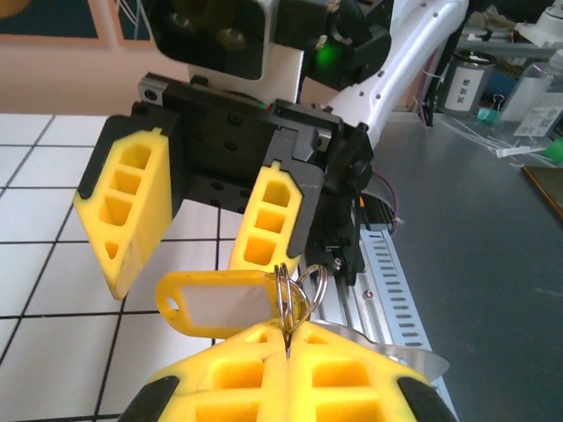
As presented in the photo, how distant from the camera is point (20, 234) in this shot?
1.413 ft

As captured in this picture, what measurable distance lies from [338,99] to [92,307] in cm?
35.0

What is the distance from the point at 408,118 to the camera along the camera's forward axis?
0.696m

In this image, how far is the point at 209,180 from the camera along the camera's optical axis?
0.181 meters

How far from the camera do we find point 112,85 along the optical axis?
0.650 m

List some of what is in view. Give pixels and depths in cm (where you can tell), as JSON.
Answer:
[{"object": "keyring", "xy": [295, 285]}, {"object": "yellow tag", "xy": [221, 303], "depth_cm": 10.8}]

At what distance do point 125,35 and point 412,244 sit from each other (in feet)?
1.906

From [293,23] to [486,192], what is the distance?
554mm

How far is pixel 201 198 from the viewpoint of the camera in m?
0.193

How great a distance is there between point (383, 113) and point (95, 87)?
54.6cm

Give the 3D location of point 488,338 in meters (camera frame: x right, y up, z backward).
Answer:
(0.232, -0.139, -0.383)

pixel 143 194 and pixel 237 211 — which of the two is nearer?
pixel 143 194

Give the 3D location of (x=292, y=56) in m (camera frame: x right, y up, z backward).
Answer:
(0.005, 0.059, -0.131)

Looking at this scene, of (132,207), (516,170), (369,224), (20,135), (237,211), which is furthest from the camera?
(516,170)

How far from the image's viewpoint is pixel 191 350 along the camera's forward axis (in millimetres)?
349

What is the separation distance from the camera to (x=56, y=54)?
23.88 inches

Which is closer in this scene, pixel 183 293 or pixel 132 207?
pixel 183 293

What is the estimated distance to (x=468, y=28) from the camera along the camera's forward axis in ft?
3.349
